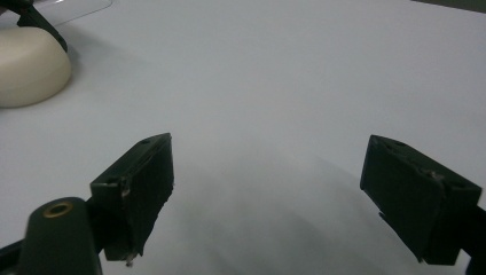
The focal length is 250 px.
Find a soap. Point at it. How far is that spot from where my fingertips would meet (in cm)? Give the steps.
Where the fingertips would meet: at (262, 151), depth ≈ 11.2 cm
Soap: at (31, 65), depth ≈ 17.1 cm
Forward = object depth - fingertip depth = 17.1 - 11.2 = 5.9 cm
Right of the fingertips ≈ -15.5 cm
Down from the fingertips ≈ -5.6 cm
Distance = √(forward² + right² + down²) = √(5.9² + (-15.5)² + (-5.6)²) = 17.5 cm
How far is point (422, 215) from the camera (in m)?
0.069
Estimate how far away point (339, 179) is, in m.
0.142
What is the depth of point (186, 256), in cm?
11.5
